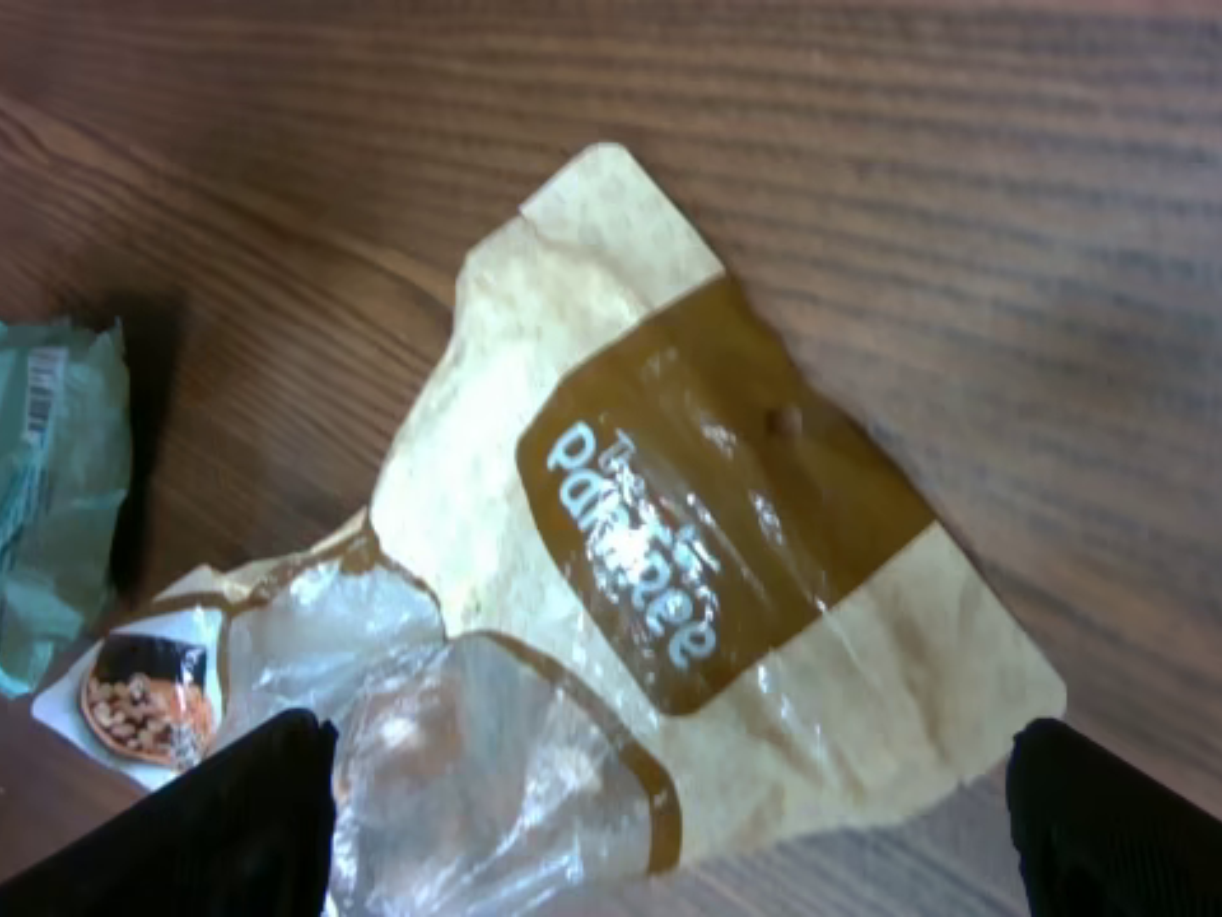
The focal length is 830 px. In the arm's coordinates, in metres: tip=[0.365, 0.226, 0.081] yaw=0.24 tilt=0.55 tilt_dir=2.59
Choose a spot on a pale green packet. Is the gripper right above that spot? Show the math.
Pale green packet: at (24, 457)
Going straight down, the gripper lands at: (835, 623)
Offset right in the image ≈ -0.241 m
Offset up in the image ≈ 0.026 m
Image right, in the arm's axes = (cos(yaw), sin(yaw)) = (cos(0.24), sin(0.24)) = (0.971, 0.238)
Image up, in the arm's axes = (-sin(yaw), cos(yaw)) = (-0.238, 0.971)
Move = offset right · image right + offset up · image up = -0.241 · (0.971, 0.238) + 0.026 · (-0.238, 0.971) = (-0.240, -0.032) m
New position = tip + move = (0.365, 0.226) + (-0.240, -0.032) = (0.125, 0.194) m
Distance to move = √((-0.240)² + (-0.032)²) = 0.242 m
Lined up (within 0.02 m)? 0.242 ≥ 0.02, so no
